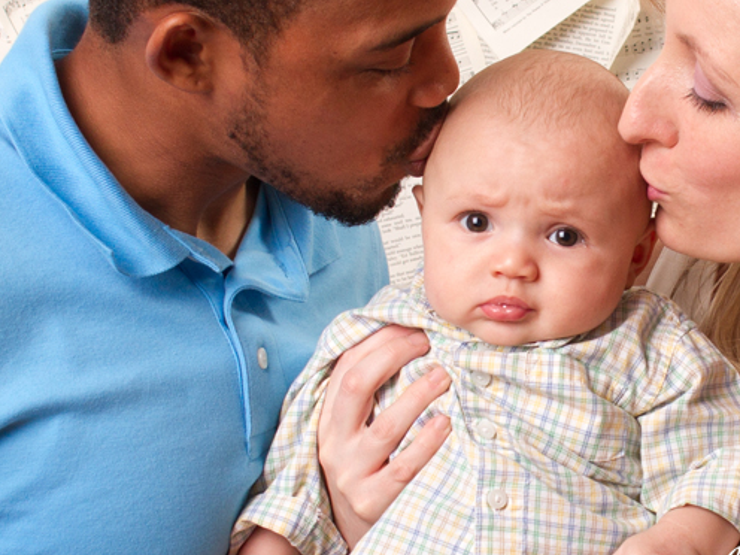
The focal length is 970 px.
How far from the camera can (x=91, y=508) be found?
1292 millimetres

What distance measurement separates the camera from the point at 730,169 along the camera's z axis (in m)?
1.20

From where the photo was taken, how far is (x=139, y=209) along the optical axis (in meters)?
1.32

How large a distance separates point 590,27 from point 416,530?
4.96ft

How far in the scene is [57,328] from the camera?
50.0 inches

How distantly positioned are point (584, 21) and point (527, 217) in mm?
1269

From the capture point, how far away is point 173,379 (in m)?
1.34

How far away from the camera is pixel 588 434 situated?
129 centimetres

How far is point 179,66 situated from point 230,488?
58 centimetres

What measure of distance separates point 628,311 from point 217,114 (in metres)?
0.65

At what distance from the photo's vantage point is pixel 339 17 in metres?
1.25

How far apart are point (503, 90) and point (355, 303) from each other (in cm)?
61

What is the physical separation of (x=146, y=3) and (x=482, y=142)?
1.57 feet

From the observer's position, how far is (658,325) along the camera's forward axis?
4.55 feet

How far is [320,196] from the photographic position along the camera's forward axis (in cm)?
144

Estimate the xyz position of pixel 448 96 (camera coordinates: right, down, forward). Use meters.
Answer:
(0.11, -0.27, 1.41)

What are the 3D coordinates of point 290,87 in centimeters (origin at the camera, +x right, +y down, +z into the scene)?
(-11, -26, 131)

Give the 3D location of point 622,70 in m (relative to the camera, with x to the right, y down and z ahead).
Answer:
(0.65, -0.53, 2.41)
